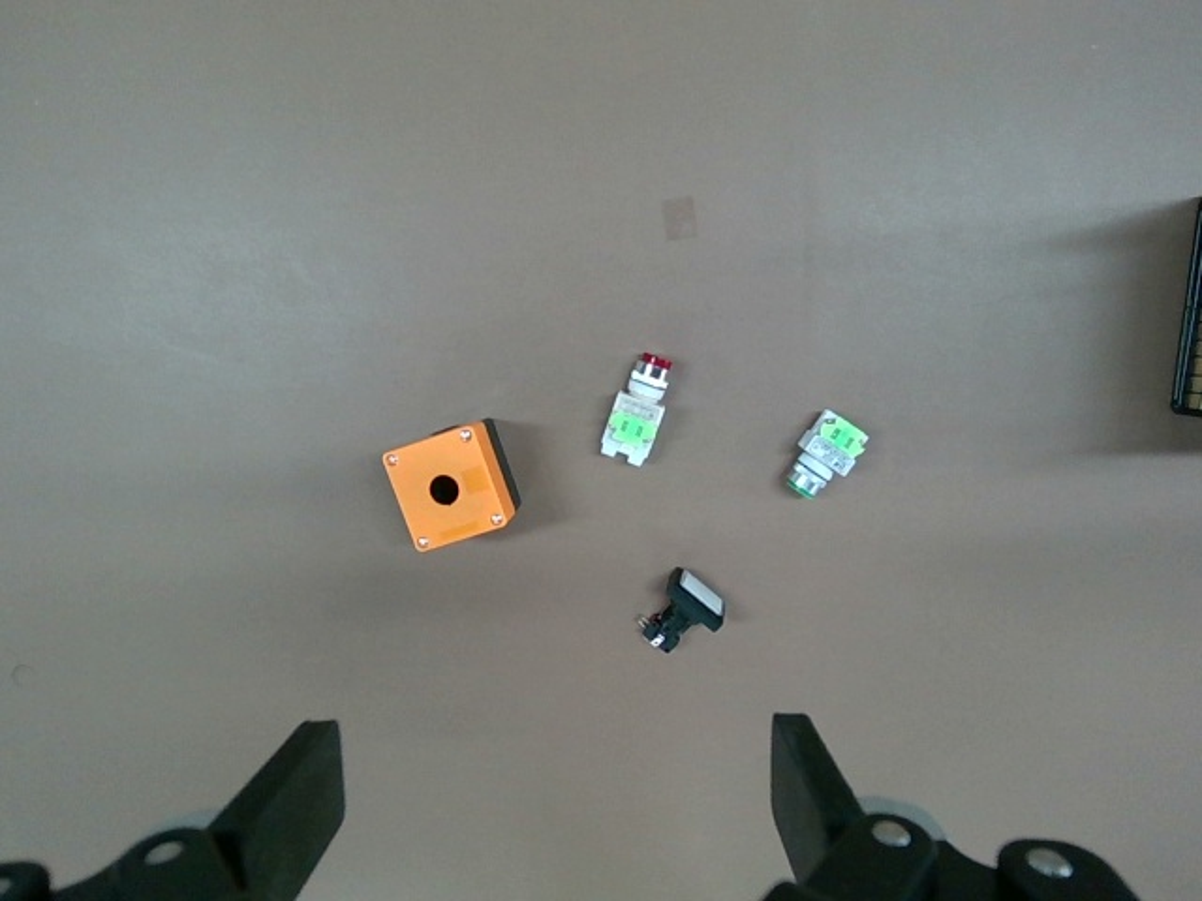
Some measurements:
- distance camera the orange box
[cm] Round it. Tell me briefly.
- Close to 53cm.
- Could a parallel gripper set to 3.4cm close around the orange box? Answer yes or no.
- no
